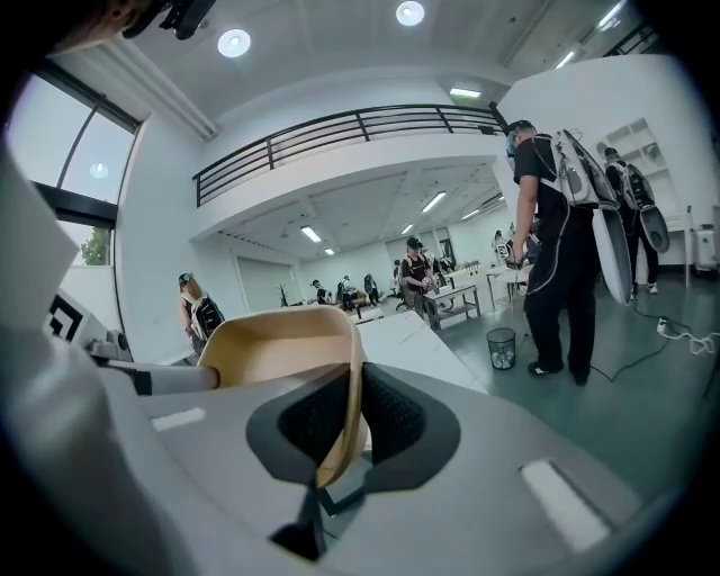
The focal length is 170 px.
Question: Point (232,280) from point (354,204), distance, in m?
Answer: 3.22 metres.

Question: Depth reading at point (216,296), in m?
Answer: 2.65 metres.

Question: Which one is less deep in the scene, point (403,160) or point (232,280)?
Answer: Point (403,160).

Question: How far from point (210,235) is point (403,160), in m?
Answer: 3.78 metres.

